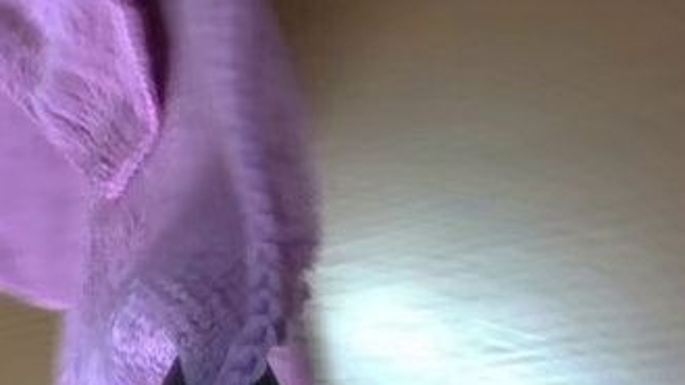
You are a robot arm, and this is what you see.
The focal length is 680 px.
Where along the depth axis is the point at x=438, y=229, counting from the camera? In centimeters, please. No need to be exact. It's 21 centimeters away.
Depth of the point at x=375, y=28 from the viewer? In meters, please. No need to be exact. Approximately 0.20 meters.
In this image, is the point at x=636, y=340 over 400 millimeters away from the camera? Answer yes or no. No.
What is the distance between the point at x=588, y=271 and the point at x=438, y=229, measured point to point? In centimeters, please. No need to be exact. They're about 4 centimeters apart.
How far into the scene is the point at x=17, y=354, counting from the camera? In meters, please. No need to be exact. Maybe 0.29 meters.
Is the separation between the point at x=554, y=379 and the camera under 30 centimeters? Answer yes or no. Yes.
